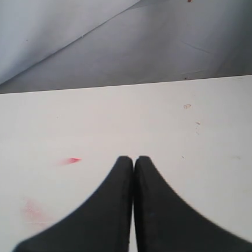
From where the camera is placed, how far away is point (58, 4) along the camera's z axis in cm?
94.0

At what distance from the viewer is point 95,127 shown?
1.870ft

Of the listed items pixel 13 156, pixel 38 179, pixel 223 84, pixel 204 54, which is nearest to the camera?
pixel 38 179

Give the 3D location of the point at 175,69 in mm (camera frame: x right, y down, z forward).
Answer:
(181, -205, 1029)

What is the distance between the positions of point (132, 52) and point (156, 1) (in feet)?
0.615

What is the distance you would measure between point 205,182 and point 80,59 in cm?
76.2

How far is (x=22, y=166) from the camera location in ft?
1.610

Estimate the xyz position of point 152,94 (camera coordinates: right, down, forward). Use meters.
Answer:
(0.061, -0.075, 0.667)

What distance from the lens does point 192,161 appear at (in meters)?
0.451

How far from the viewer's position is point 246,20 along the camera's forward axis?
0.911 m

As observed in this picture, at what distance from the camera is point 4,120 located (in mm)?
639

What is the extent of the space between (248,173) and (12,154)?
39.5 cm

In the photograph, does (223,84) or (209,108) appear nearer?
(209,108)

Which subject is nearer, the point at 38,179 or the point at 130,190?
the point at 130,190

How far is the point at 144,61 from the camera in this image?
1021 millimetres

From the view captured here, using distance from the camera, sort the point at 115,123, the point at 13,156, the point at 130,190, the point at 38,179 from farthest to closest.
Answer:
the point at 115,123, the point at 13,156, the point at 38,179, the point at 130,190

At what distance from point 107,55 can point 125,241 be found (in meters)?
1.004

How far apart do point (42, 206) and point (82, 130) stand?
0.191m

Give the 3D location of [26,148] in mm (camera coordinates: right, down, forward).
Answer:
(-183, 40, 536)

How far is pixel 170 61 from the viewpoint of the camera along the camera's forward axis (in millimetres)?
1013

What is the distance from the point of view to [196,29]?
94.6 centimetres

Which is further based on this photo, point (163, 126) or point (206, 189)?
point (163, 126)

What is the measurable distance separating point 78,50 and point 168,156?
0.683m
